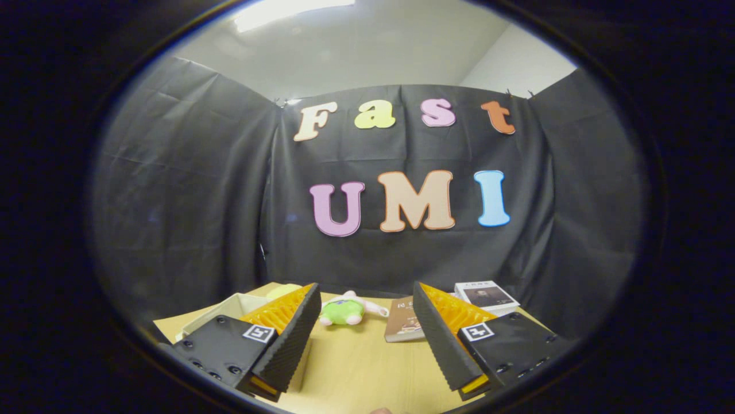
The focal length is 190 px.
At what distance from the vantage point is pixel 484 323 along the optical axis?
0.067 meters

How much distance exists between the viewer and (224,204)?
81.8 cm

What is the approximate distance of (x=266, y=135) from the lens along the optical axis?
1.117 meters

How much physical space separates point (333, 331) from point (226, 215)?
34.93 inches

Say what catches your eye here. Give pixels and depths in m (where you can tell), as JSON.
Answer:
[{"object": "brown book", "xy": [404, 328], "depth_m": 0.442}, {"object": "storage box", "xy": [229, 307], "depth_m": 0.323}, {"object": "wooden table", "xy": [356, 367]}, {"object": "white book", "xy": [486, 295], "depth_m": 0.492}]

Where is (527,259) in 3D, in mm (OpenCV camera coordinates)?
(830, 277, 719)

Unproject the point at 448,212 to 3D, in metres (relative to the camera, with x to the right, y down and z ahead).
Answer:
(0.377, -0.010, 0.883)

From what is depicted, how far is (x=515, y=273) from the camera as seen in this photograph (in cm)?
73.8

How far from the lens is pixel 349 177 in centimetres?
102.9

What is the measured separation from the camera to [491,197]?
0.818m

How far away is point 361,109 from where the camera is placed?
1070mm

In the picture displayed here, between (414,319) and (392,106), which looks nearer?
(414,319)

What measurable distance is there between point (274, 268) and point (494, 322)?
1248 mm

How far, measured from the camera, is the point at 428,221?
2.969 feet

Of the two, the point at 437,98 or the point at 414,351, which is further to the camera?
the point at 437,98

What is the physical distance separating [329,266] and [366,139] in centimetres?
86.9

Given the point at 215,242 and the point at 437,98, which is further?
the point at 437,98

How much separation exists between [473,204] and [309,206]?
0.909 m
